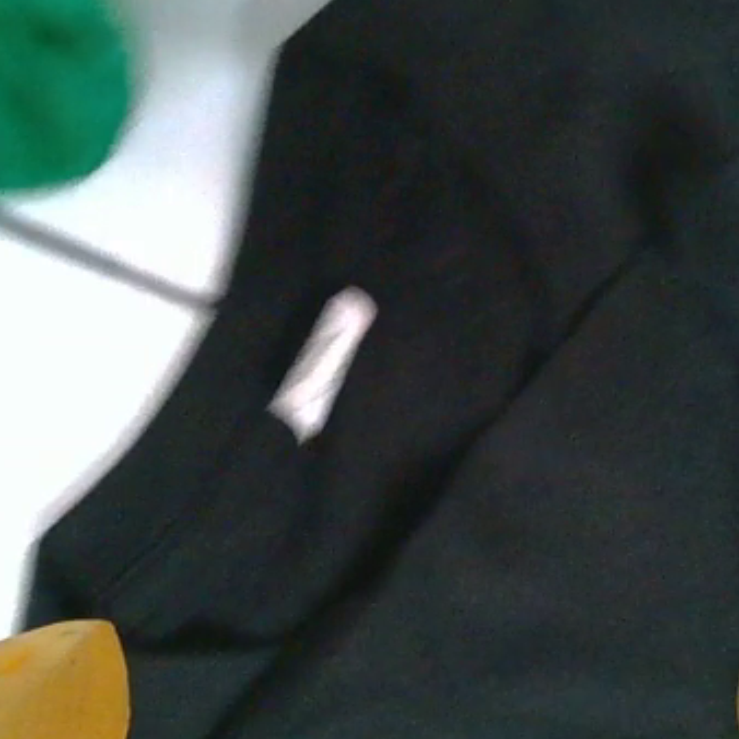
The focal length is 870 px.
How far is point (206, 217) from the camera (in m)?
0.209
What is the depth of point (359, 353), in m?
0.214
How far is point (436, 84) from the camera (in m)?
0.230
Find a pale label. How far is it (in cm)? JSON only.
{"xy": [320, 364], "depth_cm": 21.0}
